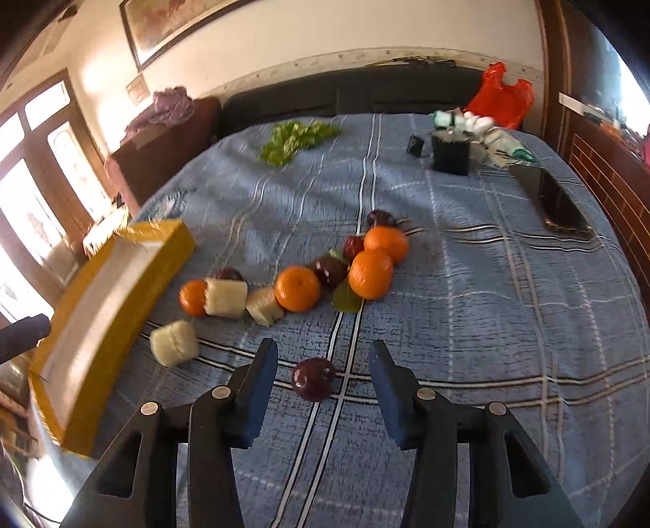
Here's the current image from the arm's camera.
Q1. How far away from the viewer does the dark maroon round fruit @ (312,375) sit, in centimeters?
A1. 14.4

Q2. Confirm or deny: the dark maroon round fruit @ (312,375) is wider than 1.4 cm.
A2. yes

